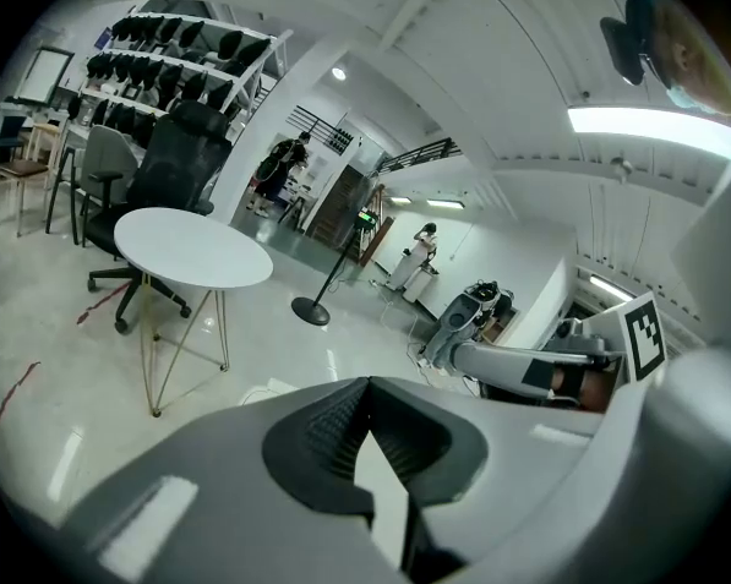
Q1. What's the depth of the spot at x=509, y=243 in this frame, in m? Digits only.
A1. 2.639

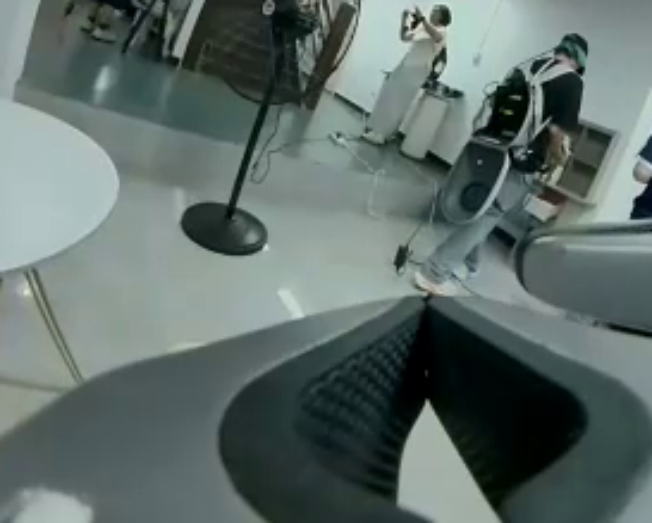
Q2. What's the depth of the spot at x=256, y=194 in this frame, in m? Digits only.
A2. 2.187

